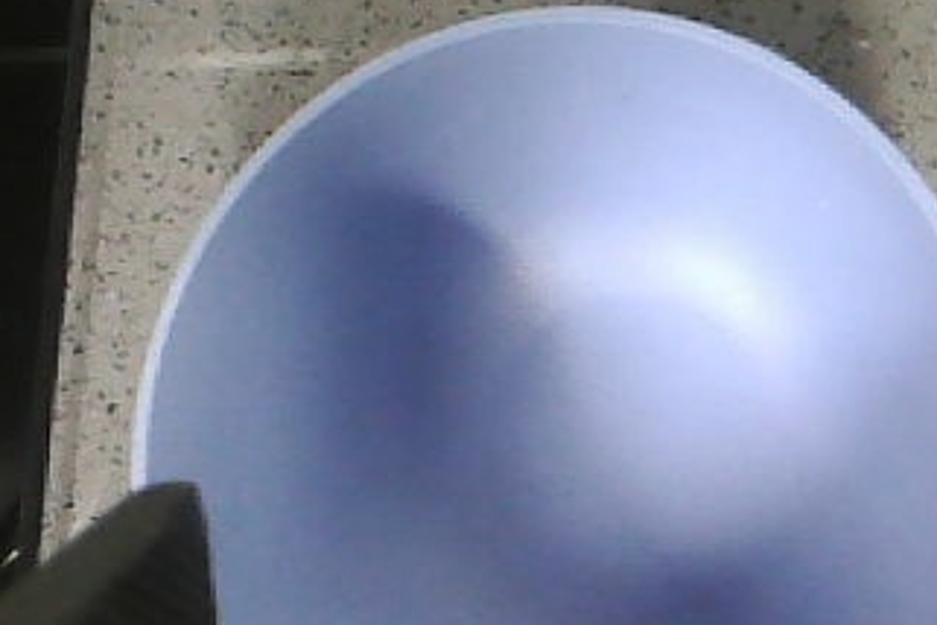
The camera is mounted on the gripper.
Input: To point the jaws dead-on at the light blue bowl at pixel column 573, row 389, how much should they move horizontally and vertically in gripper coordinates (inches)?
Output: 0.8 inches to the left, 3.0 inches down
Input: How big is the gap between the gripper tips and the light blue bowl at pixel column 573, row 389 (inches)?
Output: 7.5 inches
